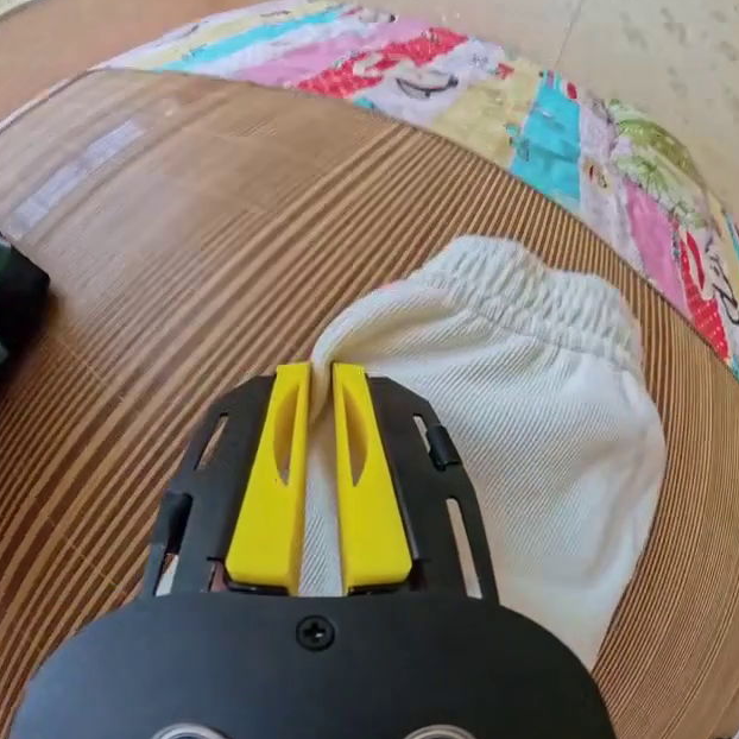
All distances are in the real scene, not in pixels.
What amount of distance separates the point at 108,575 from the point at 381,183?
36.7 cm

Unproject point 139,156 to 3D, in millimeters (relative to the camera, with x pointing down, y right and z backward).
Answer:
(-245, -247, -270)

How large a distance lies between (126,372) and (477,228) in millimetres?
306

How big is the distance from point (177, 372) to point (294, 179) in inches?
8.02

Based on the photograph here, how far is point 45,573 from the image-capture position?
0.116 meters

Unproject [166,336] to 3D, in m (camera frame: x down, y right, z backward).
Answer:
(-0.023, -0.134, -0.194)

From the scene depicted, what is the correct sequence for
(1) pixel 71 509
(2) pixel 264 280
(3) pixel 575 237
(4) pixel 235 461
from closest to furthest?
(4) pixel 235 461 → (1) pixel 71 509 → (2) pixel 264 280 → (3) pixel 575 237

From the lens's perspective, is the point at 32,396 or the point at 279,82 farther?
the point at 279,82

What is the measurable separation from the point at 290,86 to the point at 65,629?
0.627 m

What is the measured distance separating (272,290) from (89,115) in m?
0.501

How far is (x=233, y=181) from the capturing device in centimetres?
26.4

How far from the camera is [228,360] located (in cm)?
19.4

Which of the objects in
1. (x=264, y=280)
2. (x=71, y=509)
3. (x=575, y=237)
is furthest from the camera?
(x=575, y=237)

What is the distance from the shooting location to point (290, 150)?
0.293 meters

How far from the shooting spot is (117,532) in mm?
140

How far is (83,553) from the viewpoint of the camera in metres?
0.129

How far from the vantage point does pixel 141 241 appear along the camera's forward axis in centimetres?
22.3

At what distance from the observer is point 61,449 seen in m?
0.149

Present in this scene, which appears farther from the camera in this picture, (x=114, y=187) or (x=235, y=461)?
(x=114, y=187)

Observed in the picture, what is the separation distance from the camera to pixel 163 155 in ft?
0.898

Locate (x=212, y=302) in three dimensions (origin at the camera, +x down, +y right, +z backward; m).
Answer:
(-0.047, -0.107, -0.209)

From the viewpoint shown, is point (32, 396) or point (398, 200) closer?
point (32, 396)

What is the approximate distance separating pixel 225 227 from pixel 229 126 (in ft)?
0.611
